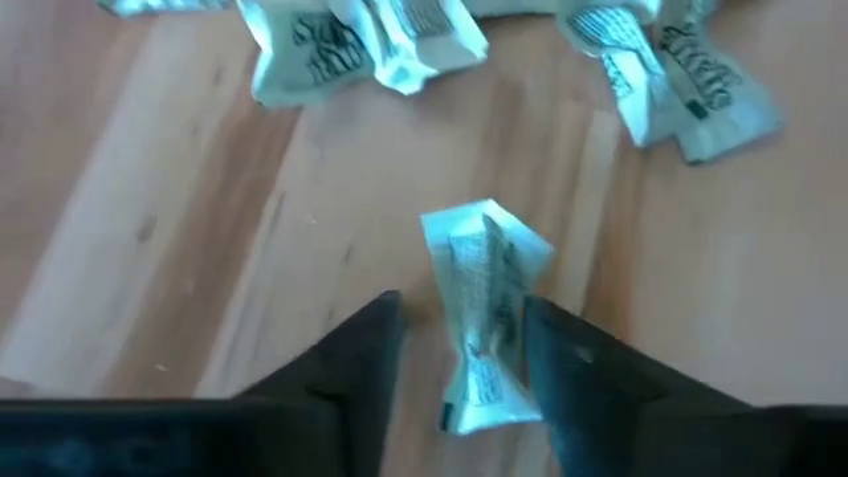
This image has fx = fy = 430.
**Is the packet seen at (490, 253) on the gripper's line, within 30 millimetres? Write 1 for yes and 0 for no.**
1

